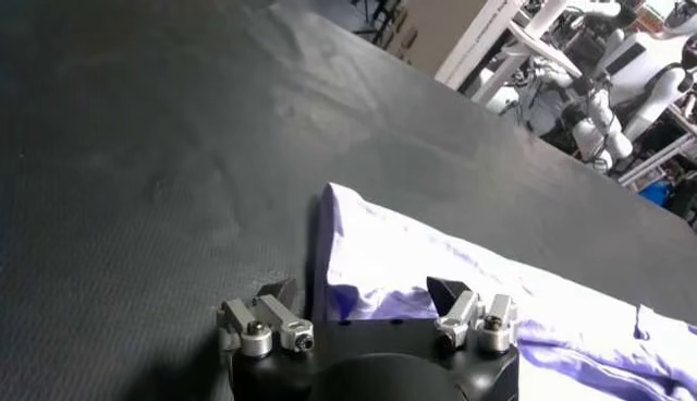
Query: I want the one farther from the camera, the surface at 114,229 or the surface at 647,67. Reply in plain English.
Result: The surface at 647,67 is farther.
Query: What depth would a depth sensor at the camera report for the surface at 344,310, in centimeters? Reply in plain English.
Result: About 24.9 centimetres.
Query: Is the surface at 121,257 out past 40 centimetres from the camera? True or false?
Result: False.
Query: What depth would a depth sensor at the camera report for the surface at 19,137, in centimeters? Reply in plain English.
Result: Looks like 20.1 centimetres.
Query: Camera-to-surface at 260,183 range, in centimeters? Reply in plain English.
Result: Approximately 26.8 centimetres.
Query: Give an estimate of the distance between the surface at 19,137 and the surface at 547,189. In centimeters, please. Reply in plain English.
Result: Roughly 58.5 centimetres.
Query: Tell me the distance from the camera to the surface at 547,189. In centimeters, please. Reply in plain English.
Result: I'd say 53.0 centimetres.
